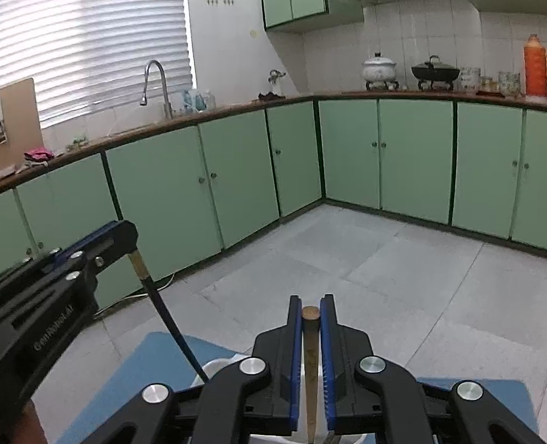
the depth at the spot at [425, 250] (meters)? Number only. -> 1.496
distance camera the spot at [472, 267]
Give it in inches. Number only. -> 50.5
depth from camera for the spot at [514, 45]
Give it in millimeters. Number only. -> 1273
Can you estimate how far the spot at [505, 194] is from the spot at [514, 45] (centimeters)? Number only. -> 100.1
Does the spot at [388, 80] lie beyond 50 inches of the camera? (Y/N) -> Y
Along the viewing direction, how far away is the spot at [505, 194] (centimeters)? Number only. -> 126.5
